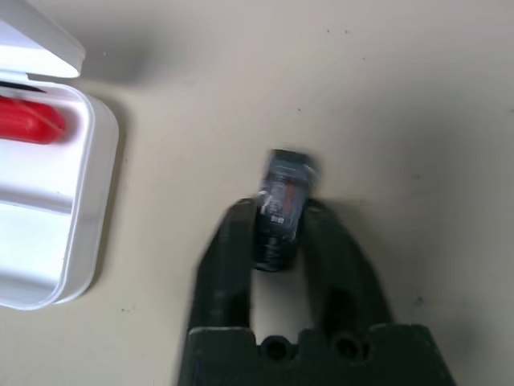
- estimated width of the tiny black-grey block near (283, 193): 0.6 inches
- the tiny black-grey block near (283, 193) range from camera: 4.4 inches
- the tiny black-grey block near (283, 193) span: 1.7 inches
